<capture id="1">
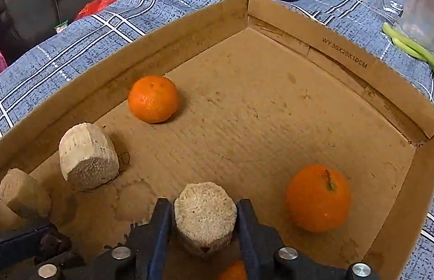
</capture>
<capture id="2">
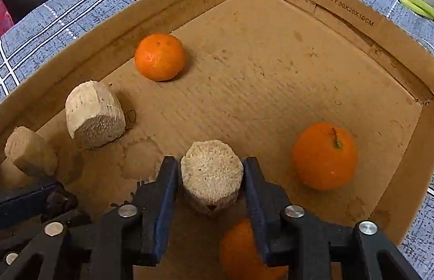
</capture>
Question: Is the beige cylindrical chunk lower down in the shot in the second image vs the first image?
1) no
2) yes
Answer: 1) no

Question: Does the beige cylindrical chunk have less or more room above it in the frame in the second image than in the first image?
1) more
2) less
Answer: 2) less

